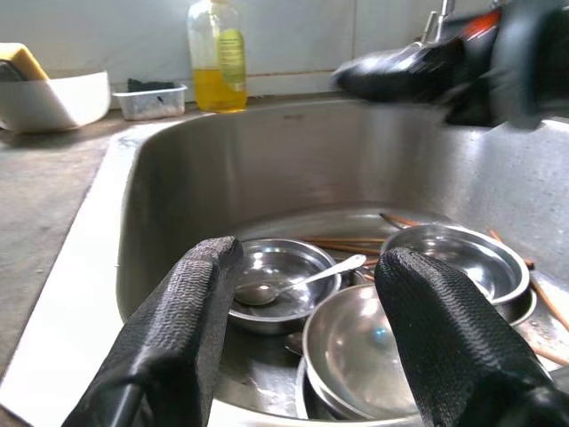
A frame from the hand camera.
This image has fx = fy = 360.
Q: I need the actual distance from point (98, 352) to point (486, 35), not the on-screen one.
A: 20.8 cm
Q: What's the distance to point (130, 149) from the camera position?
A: 33.4 cm
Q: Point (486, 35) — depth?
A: 16.8 cm
